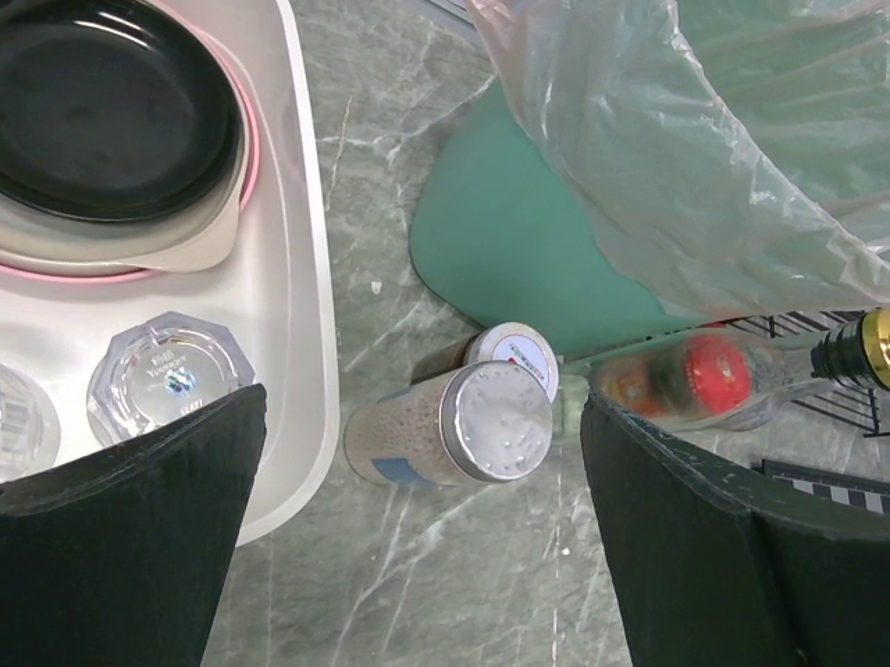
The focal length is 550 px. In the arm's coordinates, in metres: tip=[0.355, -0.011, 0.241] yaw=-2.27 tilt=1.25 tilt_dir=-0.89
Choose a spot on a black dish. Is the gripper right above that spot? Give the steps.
Black dish: at (121, 118)
Spot straight below the gripper: (258, 463)
Offset right in the picture: about -0.106 m
Offset up in the picture: about 0.189 m
Picture right, in the arm's axes = (cos(yaw), sin(yaw)) = (cos(-2.27), sin(-2.27)) = (-0.644, -0.765)
Picture up, in the arm's axes = (-sin(yaw), cos(yaw)) = (0.765, -0.644)
Move = offset right * picture right + offset up * picture up = -0.106 * (-0.644, -0.765) + 0.189 * (0.765, -0.644) = (0.213, -0.041) m
New position = tip + move = (0.355, -0.011) + (0.213, -0.041) = (0.568, -0.052) m
Length of the move = sqrt(0.213^2 + (-0.041)^2) = 0.217 m
Lined up (within 0.02 m)? 0.217 >= 0.02, so no
